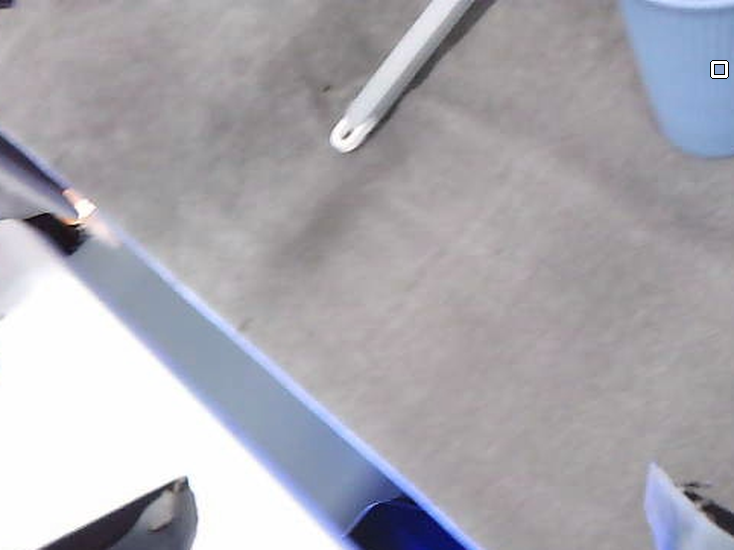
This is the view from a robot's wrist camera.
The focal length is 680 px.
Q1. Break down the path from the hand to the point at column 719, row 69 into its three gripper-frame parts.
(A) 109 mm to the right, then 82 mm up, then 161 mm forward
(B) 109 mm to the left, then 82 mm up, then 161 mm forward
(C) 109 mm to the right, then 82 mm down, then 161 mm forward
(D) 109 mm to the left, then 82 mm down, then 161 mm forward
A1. (A)

